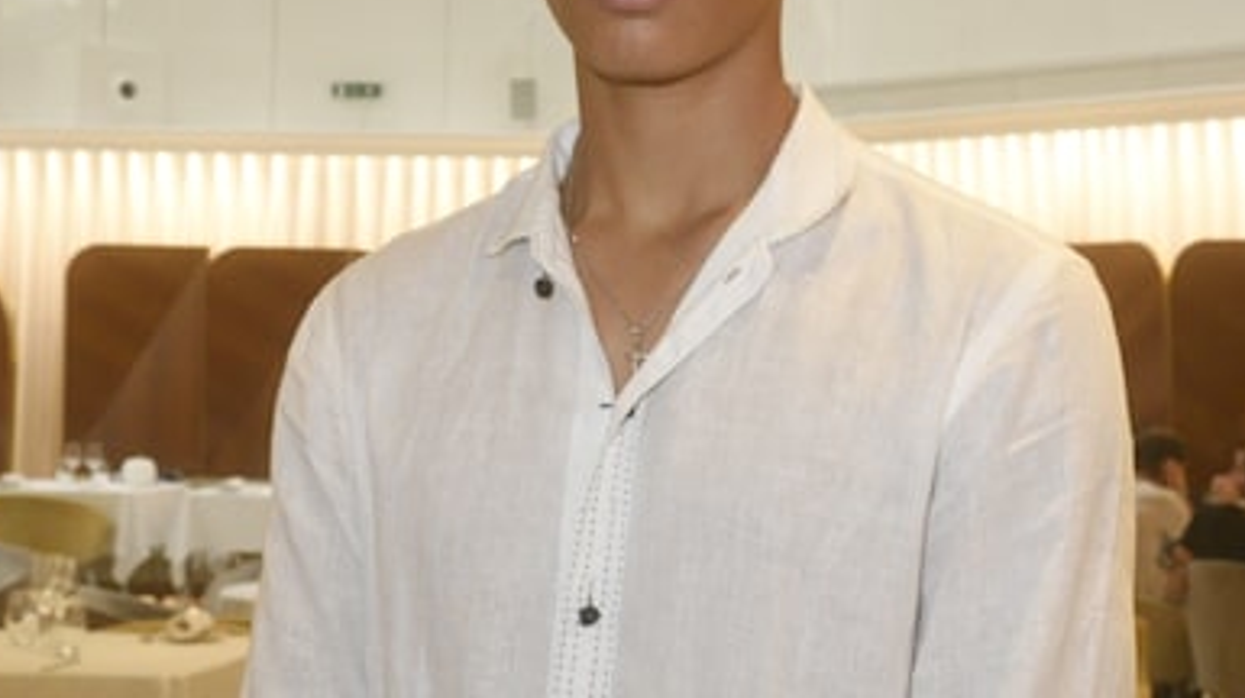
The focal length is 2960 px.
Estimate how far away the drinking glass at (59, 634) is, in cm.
753.9
